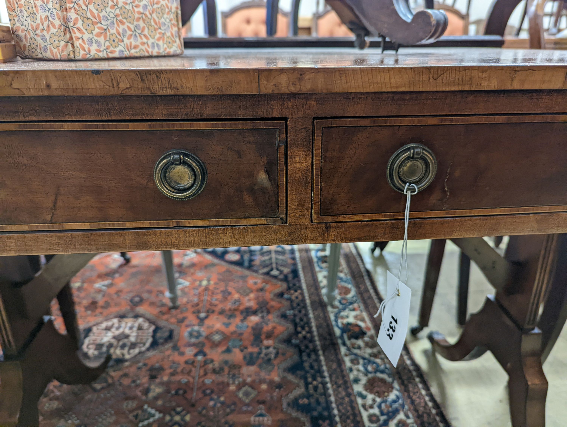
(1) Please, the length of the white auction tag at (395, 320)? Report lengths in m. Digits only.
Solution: 0.077
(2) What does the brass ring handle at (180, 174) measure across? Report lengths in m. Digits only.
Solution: 0.040
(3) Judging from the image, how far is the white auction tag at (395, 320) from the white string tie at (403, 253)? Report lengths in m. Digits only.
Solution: 0.058
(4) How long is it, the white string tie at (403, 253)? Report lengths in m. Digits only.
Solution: 0.128
